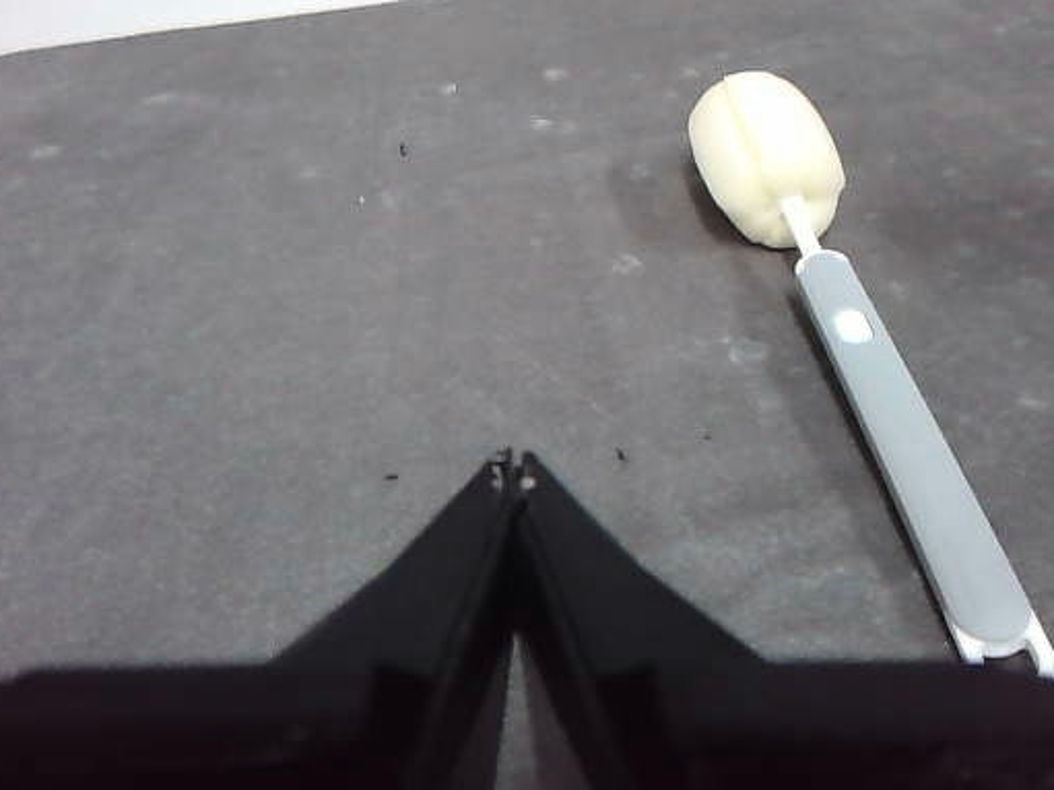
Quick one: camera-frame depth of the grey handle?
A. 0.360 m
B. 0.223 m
B.
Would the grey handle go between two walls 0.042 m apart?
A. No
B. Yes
B.
